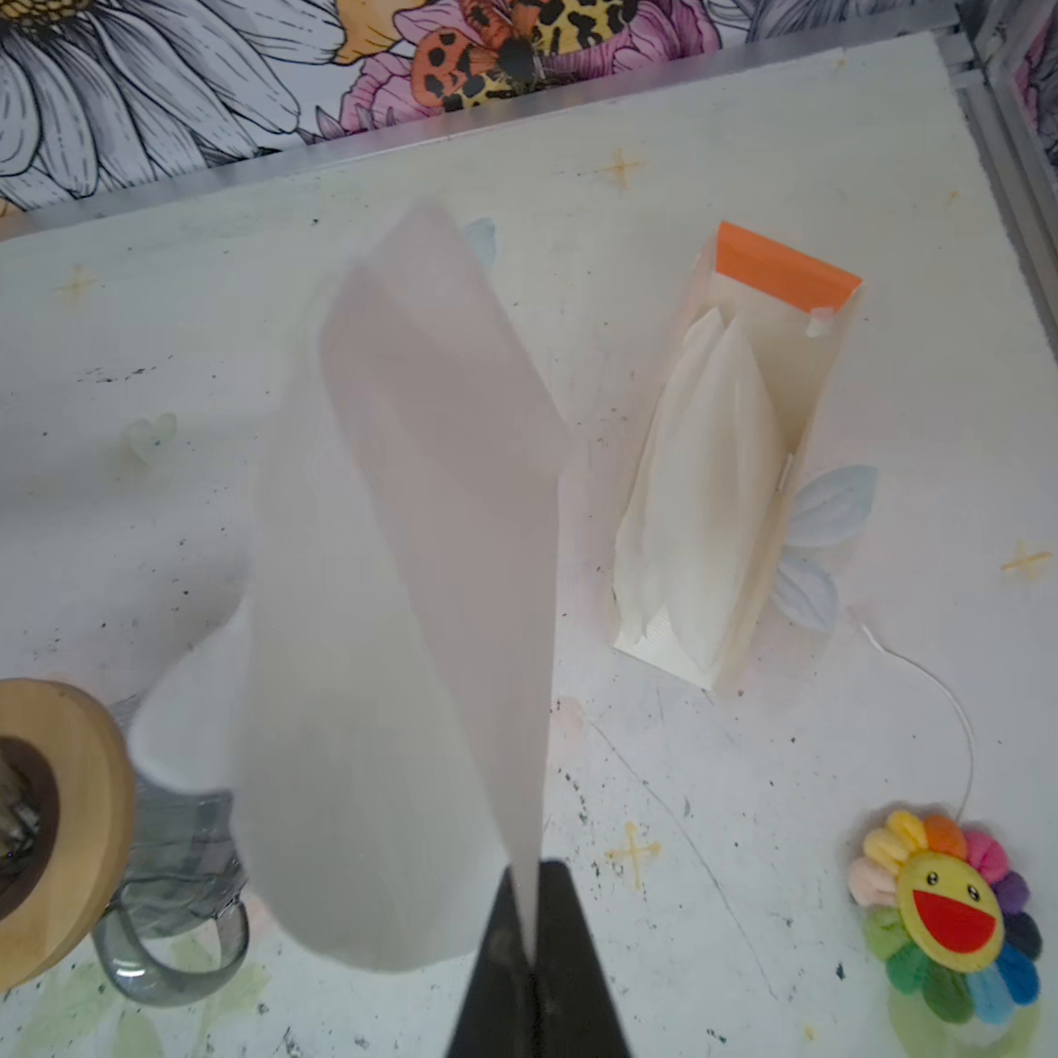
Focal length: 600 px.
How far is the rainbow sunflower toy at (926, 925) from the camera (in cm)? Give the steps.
Physical size ≈ 6.9 cm
Edge pixels: (868, 945), (1028, 892)
Size in pixels = √((1028 − 868)² + (945 − 892)²) = 169 px
Distance from the camera = focal length × physical size / size in pixels = 600 × 6.9 / 169 = 24.5 cm
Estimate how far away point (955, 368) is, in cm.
32.2
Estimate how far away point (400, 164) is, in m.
0.407
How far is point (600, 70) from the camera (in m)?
0.425
